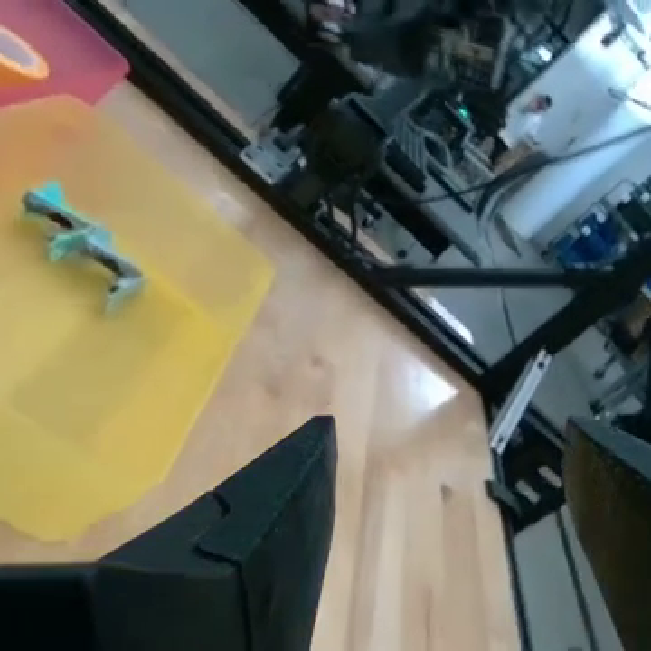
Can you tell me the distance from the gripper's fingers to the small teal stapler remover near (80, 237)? 347 mm
